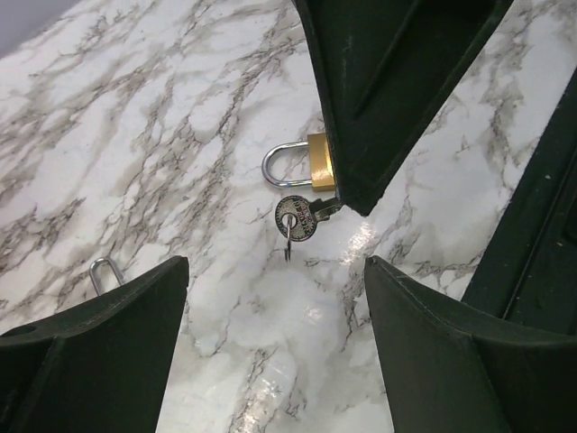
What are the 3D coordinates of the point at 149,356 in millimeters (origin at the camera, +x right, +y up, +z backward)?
(-44, -42, -109)

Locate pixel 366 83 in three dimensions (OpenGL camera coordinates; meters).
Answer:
(0.026, 0.048, -0.122)

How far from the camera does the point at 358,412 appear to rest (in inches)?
10.31

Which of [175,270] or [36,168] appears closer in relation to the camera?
[175,270]

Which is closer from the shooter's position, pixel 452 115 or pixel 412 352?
pixel 412 352

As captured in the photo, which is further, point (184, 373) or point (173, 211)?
point (173, 211)

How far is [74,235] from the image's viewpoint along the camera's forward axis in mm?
365

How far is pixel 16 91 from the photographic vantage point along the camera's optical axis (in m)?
0.490

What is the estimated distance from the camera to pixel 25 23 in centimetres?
54.7

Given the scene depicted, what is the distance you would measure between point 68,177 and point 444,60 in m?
0.422

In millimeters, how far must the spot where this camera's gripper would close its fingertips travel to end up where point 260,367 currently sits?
169

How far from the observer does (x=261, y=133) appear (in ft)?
1.312

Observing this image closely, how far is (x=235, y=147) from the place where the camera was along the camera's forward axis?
395 mm

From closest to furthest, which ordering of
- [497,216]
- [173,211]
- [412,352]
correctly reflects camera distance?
[412,352]
[497,216]
[173,211]

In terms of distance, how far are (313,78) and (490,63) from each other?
0.209 m

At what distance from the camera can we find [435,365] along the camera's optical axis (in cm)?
7.9

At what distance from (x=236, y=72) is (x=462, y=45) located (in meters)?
0.389

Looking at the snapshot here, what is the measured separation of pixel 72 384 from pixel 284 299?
0.796 ft

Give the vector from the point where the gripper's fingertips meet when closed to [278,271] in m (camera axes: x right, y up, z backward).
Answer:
(-0.005, -0.027, -0.172)

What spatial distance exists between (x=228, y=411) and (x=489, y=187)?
1.005 feet

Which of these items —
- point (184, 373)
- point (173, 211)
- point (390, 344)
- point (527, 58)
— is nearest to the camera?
point (390, 344)

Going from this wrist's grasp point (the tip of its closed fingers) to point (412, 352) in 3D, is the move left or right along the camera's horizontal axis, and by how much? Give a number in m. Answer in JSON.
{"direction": "right", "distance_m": 0.039}

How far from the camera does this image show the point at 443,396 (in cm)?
7.5

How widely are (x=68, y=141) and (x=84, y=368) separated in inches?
17.47

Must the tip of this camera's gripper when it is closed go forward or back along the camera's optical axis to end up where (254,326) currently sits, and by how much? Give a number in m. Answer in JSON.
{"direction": "forward", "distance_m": 0.151}

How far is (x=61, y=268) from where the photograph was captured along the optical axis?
1.144 ft

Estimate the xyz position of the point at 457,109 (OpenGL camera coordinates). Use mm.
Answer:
(183, 122, -384)
